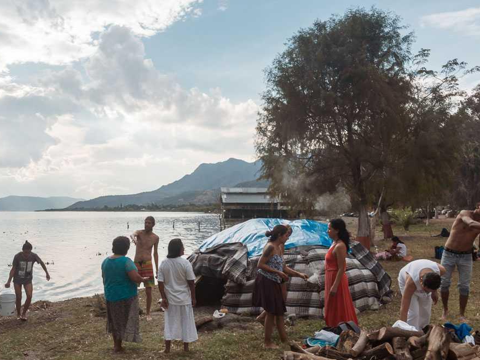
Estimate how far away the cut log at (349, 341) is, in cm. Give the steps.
Edges: (352, 330), (342, 352)
Actual size ~ 28.5 cm
Size in the image = sqrt((352 - 342)**2 + (352 - 330)**2) = 24 px
Focal length ~ 420 px
Distance from the camera = focal length * actual size / size in the image = 420 * 28.5 / 24 = 498.8 cm
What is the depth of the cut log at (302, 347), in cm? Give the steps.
Edges: (288, 344), (318, 352)
Actual size ~ 35.1 cm
Size in the image = sqrt((318 - 288)**2 + (352 - 344)**2) = 31 px
Distance from the camera = focal length * actual size / size in the image = 420 * 35.1 / 31 = 475.5 cm
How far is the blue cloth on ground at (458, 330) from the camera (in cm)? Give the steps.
Edges: (444, 323), (463, 340)
Actual size ~ 32.8 cm
Size in the image = sqrt((463 - 444)**2 + (340 - 323)**2) = 25 px
Distance from the camera = focal length * actual size / size in the image = 420 * 32.8 / 25 = 551.0 cm
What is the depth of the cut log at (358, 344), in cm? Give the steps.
Edges: (367, 332), (353, 357)
Actual size ~ 30.1 cm
Size in the image = sqrt((367 - 353)**2 + (357 - 332)**2) = 29 px
Distance from the camera = focal length * actual size / size in the image = 420 * 30.1 / 29 = 435.9 cm
